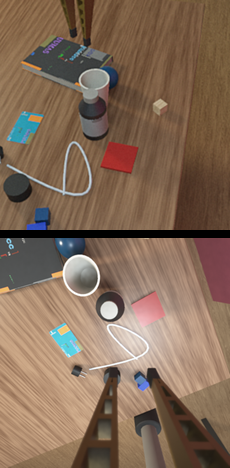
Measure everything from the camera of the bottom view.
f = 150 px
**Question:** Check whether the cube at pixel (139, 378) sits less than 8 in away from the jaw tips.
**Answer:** no

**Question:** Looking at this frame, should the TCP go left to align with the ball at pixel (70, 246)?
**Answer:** yes

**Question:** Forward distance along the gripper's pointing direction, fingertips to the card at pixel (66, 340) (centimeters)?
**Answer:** about 28 cm

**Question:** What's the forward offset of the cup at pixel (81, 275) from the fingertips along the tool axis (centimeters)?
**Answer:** about 27 cm

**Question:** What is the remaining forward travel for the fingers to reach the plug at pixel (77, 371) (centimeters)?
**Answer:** about 25 cm

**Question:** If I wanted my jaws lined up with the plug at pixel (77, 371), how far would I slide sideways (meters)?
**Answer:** left: 0.12 m

